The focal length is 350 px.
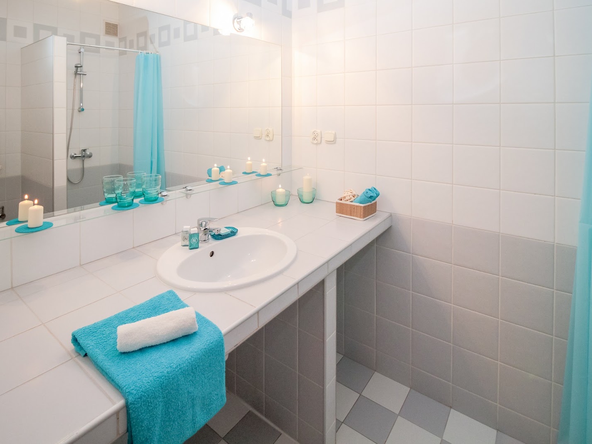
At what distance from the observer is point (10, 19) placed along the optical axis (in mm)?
999

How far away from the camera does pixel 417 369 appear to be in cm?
193

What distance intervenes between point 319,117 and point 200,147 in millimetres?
735

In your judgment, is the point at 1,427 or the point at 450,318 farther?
the point at 450,318

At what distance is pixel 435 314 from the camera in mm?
1822

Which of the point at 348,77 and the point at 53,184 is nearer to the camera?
the point at 53,184

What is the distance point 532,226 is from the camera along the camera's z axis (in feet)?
4.94

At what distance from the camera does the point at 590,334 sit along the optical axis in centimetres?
127

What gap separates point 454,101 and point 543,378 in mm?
1277

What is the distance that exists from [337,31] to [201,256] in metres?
1.41

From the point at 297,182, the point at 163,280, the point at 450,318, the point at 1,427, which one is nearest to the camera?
the point at 1,427

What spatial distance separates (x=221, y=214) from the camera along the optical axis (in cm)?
181

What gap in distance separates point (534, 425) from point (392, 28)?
1.95m

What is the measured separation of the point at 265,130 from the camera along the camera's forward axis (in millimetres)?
2060

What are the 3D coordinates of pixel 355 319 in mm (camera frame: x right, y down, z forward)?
(358, 585, 2120)

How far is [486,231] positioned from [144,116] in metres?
1.57

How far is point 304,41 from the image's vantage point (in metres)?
2.05

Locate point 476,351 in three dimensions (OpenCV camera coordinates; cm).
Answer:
(87, 63, 172)

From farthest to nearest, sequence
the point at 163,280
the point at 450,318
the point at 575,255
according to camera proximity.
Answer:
1. the point at 450,318
2. the point at 575,255
3. the point at 163,280

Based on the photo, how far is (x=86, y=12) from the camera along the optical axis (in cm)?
118

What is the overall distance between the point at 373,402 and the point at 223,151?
5.08 ft

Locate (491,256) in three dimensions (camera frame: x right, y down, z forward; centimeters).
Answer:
(89, 15, 162)
